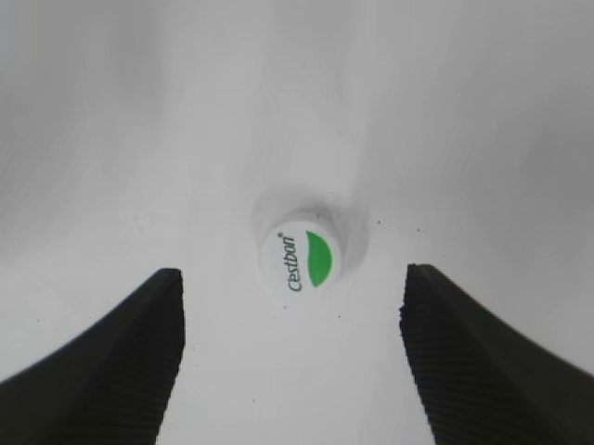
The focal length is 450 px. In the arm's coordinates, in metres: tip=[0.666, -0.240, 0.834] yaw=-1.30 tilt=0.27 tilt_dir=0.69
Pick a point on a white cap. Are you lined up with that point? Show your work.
White cap: pixel (300, 252)
Going straight down, the gripper lands at: (306, 251)
Gap right in the picture ~ -0.002 m
Gap up in the picture ~ 0.000 m
Picture right, in the arm's axes = (cos(yaw), sin(yaw)) = (cos(-1.30), sin(-1.30)) = (0.267, -0.964)
Picture up, in the arm's axes = (-sin(yaw), cos(yaw)) = (0.964, 0.267)
Move = gap right * picture right + gap up * picture up = -0.002 * (0.267, -0.964) + 0.000 * (0.964, 0.267) = (-0.001, 0.002) m
New position = tip + move = (0.666, -0.240) + (-0.001, 0.002) = (0.665, -0.238) m
Length of the move = sqrt((-0.001)**2 + 0.002**2) = 0.002 m
Lined up (within 0.02 m)? 0.002 < 0.02, so yes
